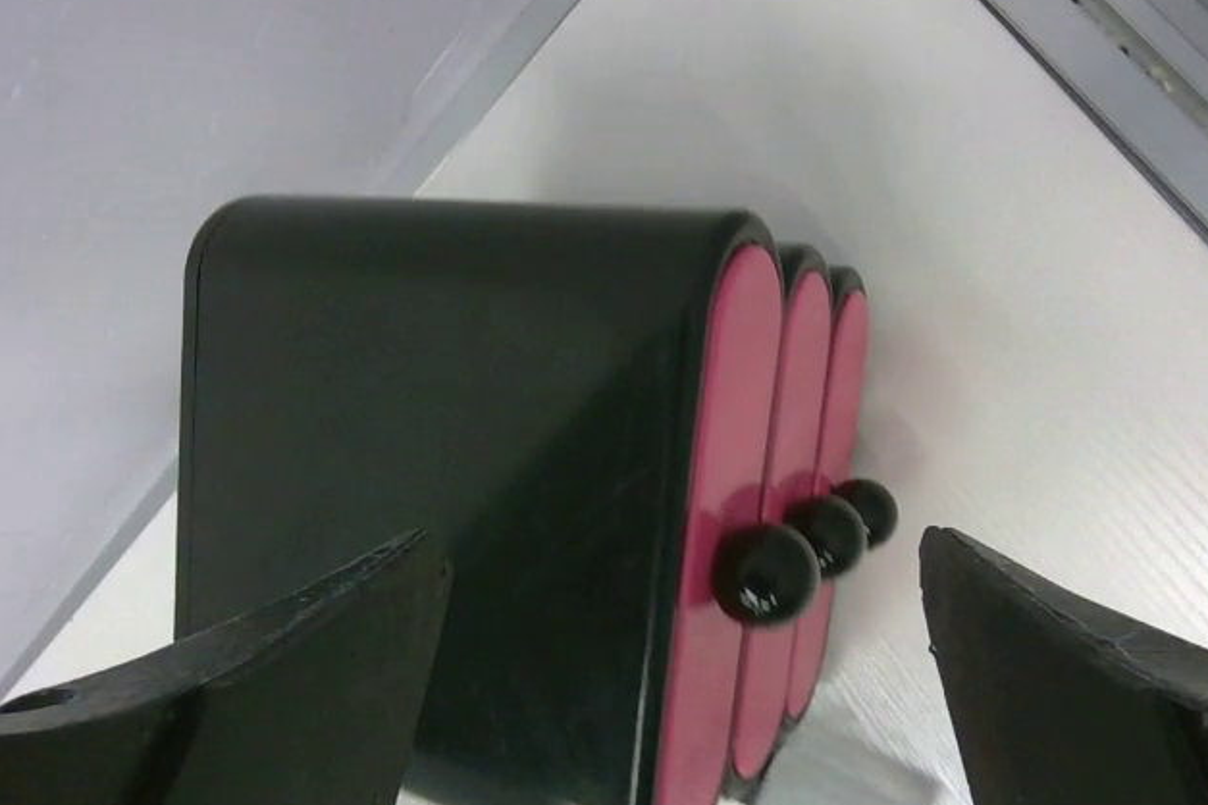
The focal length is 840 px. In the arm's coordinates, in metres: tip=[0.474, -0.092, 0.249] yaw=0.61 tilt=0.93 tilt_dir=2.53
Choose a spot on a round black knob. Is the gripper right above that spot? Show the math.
Round black knob: at (765, 569)
Going straight down, the gripper lands at: (910, 473)
Gap right in the picture ≈ -0.011 m
Gap up in the picture ≈ -0.018 m
Picture right, in the arm's axes = (cos(yaw), sin(yaw)) = (cos(0.61), sin(0.61)) = (0.820, 0.573)
Picture up, in the arm's axes = (-sin(yaw), cos(yaw)) = (-0.573, 0.820)
Move = gap right * picture right + gap up * picture up = -0.011 * (0.820, 0.573) + (-0.018) * (-0.573, 0.820) = (0.001, -0.021) m
Target = tip + move = (0.474, -0.092) + (0.001, -0.021) = (0.475, -0.113) m
Distance to move = sqrt(0.001^2 + (-0.021)^2) = 0.021 m
Lined up (within 0.02 m)? 0.021 >= 0.02, so no
